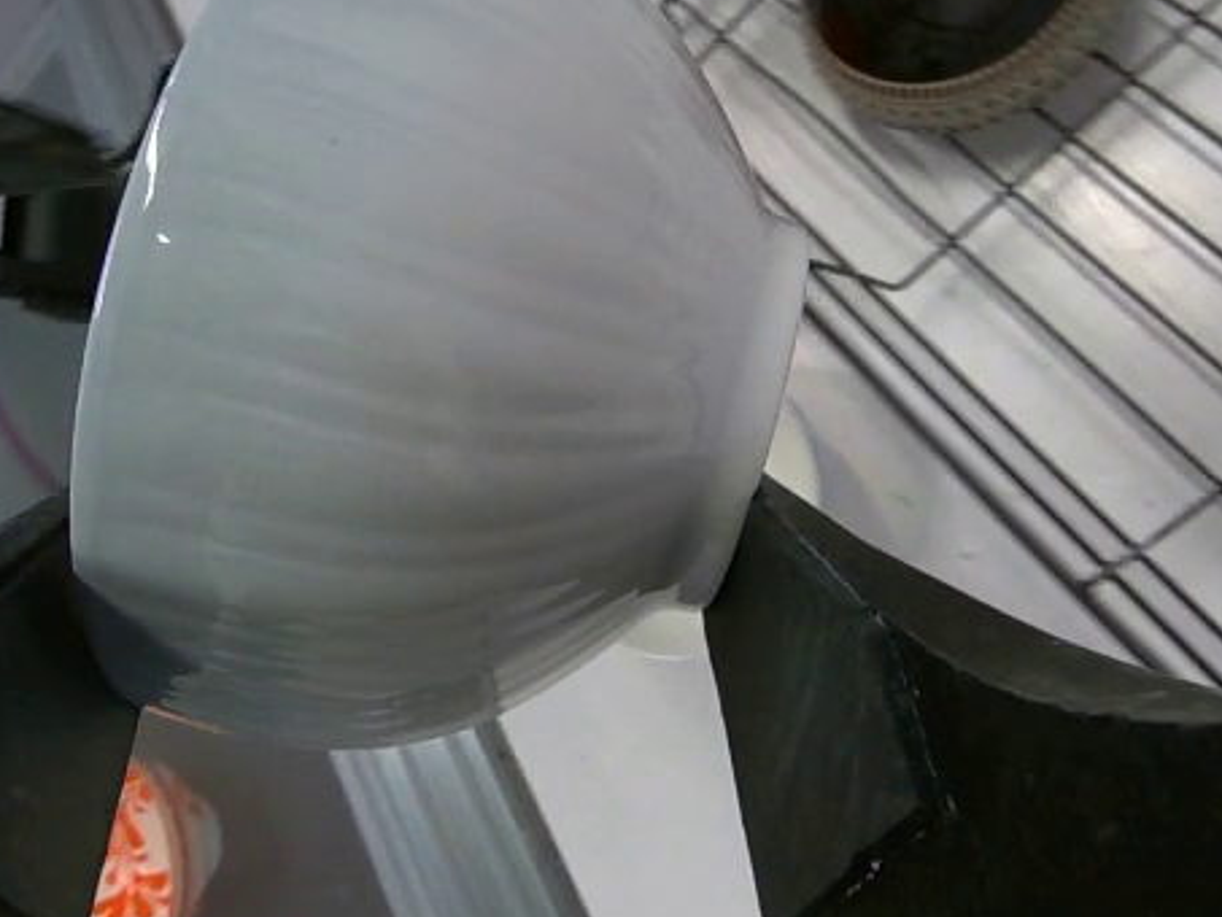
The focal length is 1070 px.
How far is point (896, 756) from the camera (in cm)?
7.7
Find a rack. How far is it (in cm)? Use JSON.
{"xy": [1072, 284], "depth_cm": 38.0}
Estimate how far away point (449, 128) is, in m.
0.10
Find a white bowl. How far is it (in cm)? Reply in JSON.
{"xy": [454, 292], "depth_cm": 10.0}
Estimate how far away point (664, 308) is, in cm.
11.3
